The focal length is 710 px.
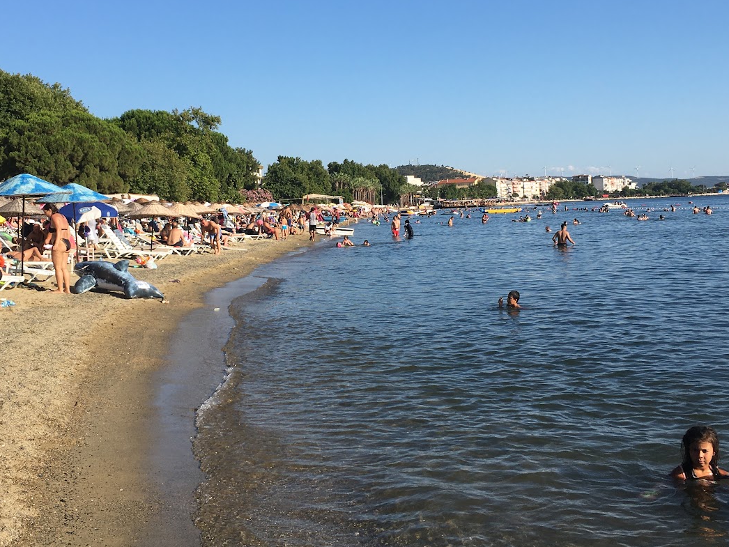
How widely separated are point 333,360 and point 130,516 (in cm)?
649

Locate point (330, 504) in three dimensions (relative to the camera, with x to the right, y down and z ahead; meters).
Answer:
(-0.30, 2.01, 6.32)

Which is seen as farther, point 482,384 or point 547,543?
point 482,384

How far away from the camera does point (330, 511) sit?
6163mm

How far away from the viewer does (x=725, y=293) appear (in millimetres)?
19504

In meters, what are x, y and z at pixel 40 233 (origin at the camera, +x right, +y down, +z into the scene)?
(-9.19, -1.15, 19.76)

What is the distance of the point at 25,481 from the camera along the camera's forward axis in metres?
6.24

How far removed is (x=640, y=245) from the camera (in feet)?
131

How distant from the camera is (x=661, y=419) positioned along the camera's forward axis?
8.57 m

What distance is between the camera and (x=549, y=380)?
34.4 ft

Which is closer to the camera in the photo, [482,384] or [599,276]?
[482,384]

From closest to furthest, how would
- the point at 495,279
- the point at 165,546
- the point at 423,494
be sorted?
1. the point at 165,546
2. the point at 423,494
3. the point at 495,279

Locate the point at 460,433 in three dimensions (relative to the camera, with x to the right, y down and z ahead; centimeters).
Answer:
(108, 180, 817)

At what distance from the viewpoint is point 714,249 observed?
3580 cm

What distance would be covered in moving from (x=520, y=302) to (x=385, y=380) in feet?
28.2

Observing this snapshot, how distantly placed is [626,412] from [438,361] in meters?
3.66

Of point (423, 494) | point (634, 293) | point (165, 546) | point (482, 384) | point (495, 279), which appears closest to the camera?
point (165, 546)

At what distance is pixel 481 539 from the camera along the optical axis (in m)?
5.67

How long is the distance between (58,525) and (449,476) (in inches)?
136

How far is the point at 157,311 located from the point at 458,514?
11567mm

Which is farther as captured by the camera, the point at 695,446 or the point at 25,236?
the point at 25,236

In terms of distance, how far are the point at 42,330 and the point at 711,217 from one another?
82.4m

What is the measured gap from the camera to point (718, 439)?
7796 millimetres
